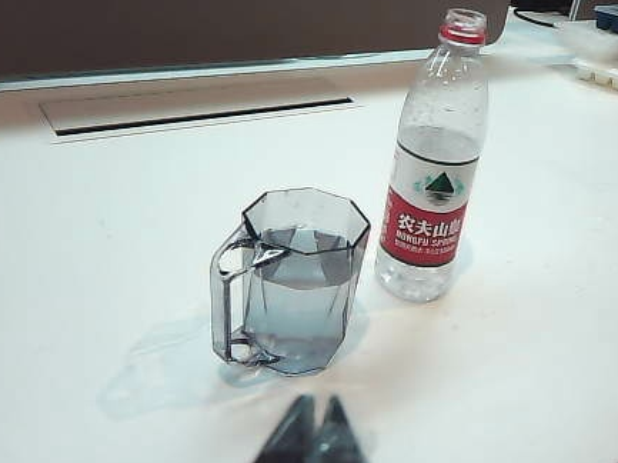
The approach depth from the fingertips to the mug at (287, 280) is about 24 centimetres.
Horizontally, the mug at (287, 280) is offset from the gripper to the left.
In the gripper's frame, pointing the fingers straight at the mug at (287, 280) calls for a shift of 5 centimetres left and 17 centimetres down.
